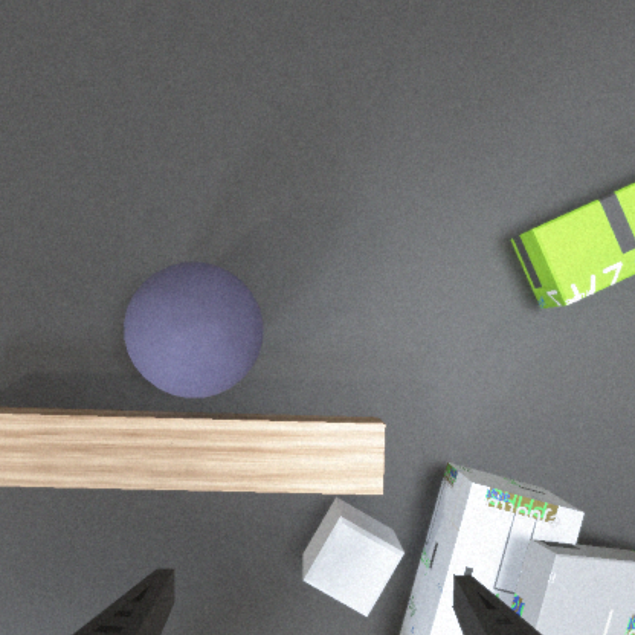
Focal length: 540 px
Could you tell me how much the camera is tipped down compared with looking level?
about 87°

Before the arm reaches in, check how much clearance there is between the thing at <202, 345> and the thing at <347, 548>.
about 54 mm

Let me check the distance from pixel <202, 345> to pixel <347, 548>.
about 79 mm

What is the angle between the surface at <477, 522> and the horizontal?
about 0°

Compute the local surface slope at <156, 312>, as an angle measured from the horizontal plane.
about 24°

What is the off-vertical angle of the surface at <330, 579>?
about 90°

